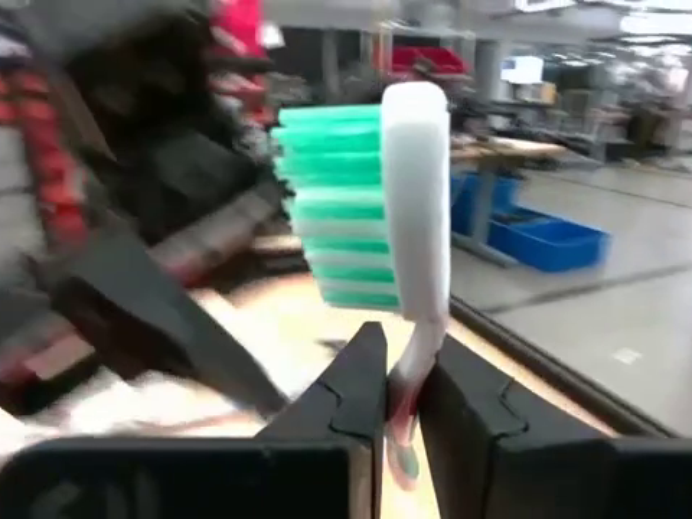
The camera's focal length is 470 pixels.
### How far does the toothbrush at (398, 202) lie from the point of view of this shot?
0.060 m.

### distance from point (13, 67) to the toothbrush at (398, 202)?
2.662 m.

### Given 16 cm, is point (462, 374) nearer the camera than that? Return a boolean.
True

